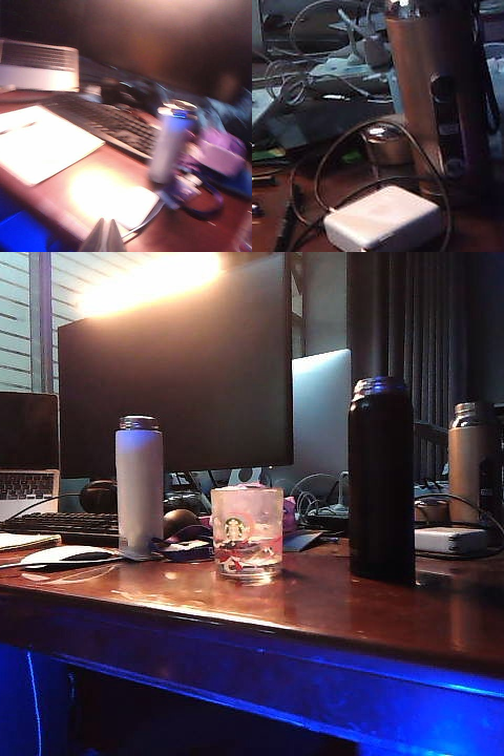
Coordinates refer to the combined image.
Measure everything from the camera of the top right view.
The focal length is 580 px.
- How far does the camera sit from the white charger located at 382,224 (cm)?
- Estimated at 48.0 centimeters.
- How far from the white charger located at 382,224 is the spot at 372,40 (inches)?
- approx 20.3 inches
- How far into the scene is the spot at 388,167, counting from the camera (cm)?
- Somewhere near 58.6 centimeters.
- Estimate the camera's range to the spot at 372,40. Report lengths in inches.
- It's 37.3 inches away.
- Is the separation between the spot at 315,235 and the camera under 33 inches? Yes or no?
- yes
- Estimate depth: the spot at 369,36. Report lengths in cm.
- I'd estimate 96.0 centimeters.
